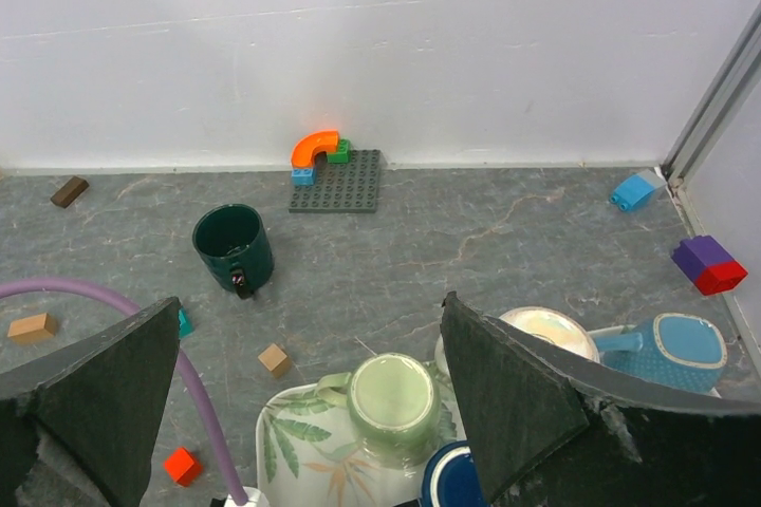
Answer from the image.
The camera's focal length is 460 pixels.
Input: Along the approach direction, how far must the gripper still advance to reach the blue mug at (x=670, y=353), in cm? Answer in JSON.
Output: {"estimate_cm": 9}
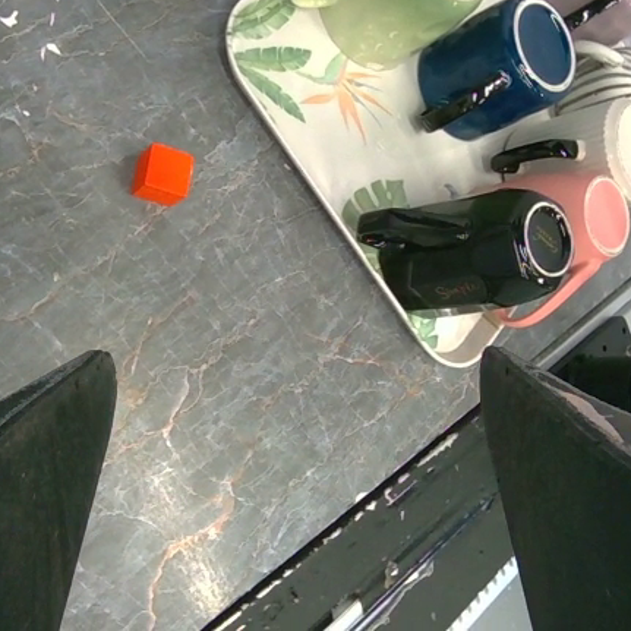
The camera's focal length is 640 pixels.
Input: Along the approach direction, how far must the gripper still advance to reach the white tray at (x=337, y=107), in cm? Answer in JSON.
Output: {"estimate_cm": 30}
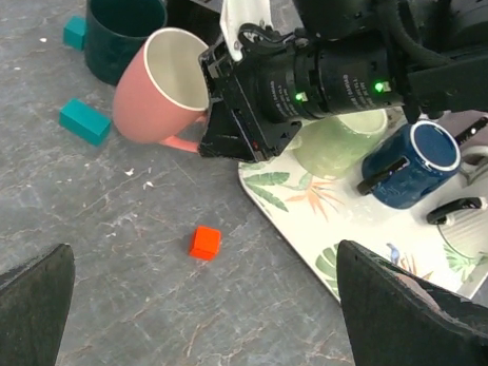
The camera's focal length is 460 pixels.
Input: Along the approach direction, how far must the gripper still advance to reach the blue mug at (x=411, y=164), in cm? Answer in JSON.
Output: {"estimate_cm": 28}
